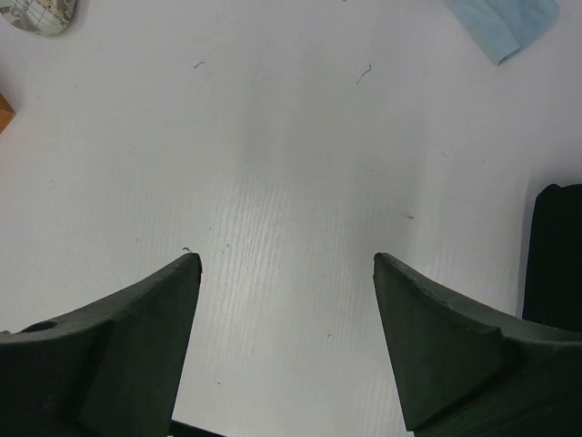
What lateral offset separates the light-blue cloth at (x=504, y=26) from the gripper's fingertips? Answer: 0.143 m right, roughly.
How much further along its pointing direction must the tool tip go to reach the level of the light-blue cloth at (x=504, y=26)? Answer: 0.163 m in the pointing direction.
